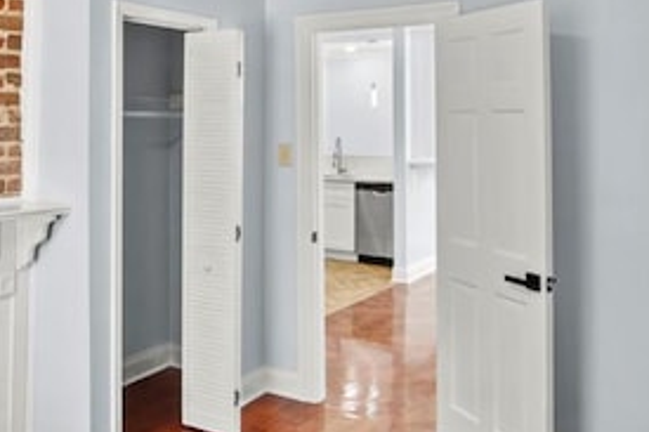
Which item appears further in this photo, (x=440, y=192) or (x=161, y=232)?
(x=161, y=232)

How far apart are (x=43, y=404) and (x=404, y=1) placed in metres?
2.60

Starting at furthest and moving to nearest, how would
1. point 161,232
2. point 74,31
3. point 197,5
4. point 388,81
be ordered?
1. point 388,81
2. point 161,232
3. point 197,5
4. point 74,31

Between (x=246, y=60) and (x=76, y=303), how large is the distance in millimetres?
1714

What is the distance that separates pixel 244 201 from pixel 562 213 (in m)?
1.53

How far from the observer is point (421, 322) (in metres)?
6.41

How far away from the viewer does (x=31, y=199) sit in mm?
3279

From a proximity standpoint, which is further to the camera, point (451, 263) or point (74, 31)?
point (451, 263)

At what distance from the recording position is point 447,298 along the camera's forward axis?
4051 mm

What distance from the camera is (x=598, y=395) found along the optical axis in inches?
150

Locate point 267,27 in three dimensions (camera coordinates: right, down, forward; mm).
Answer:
(-324, -1061, 4400)

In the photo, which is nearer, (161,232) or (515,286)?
(515,286)

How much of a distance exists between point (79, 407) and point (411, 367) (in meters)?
2.54

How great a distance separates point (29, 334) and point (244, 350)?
1.36 metres

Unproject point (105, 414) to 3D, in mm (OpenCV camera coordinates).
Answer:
(-942, 847, 3345)

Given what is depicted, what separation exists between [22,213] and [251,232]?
1.69 m

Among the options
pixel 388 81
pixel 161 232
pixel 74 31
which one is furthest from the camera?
pixel 388 81

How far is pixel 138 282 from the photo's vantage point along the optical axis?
4666 millimetres

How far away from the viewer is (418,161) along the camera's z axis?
27.4ft

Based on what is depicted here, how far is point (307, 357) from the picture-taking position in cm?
451

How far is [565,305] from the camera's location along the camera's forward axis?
3.84m

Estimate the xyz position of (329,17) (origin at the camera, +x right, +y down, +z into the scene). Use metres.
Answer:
(0.01, -1.06, 4.22)

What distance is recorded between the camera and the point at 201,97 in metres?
3.81
